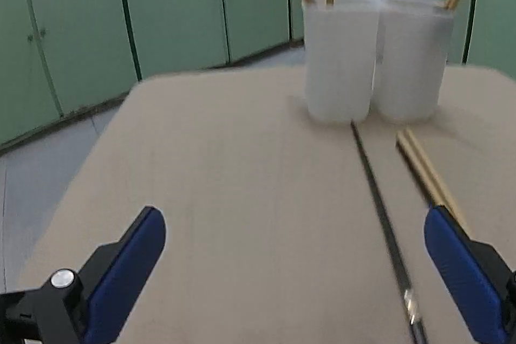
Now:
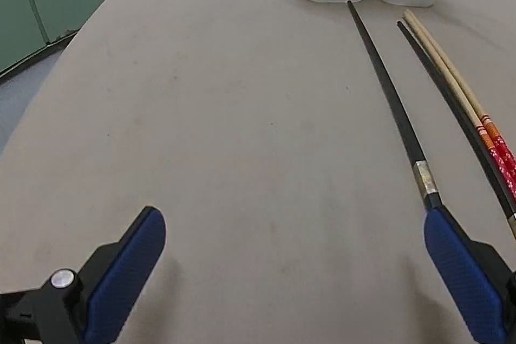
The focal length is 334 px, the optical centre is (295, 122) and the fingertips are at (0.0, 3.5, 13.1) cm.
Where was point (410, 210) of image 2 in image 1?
[396, 331]
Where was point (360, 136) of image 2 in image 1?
[357, 269]
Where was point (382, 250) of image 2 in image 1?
out of view
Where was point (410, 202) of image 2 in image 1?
[396, 324]
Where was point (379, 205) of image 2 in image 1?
[370, 329]
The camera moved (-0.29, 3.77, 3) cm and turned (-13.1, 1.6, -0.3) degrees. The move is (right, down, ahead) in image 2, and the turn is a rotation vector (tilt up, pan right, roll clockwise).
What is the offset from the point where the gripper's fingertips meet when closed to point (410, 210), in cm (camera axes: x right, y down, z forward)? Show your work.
Same point in image 1: (396, 331)
Lens distortion: too large to triangulate
Estimated depth ≈ 14.5 cm
Right of the camera ≈ 5.3 cm
Down from the camera ≈ 4.1 cm
From the fingertips = (right, down, depth) - fingertips = (5.3, 4.1, 14.5) - (0.0, 3.5, 13.1) = (5.3, 0.6, 1.4) cm
Would closing now pinch that exact spot? no
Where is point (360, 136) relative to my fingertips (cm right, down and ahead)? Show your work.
Same point in image 1: (357, 269)
Lens distortion: too large to triangulate
Estimated depth ≈ 18.0 cm
Right of the camera = (x - centre x) · depth / focal length = (360 - 295) · 18.0 / 334 = 3.5 cm
Down from the camera = (y - centre y) · depth / focal length = (136 - 122) · 18.0 / 334 = 0.8 cm
From the fingertips = (right, down, depth) - fingertips = (3.5, 0.8, 18.0) - (0.0, 3.5, 13.1) = (3.5, -2.7, 4.9) cm
Would closing now pinch that exact spot? no
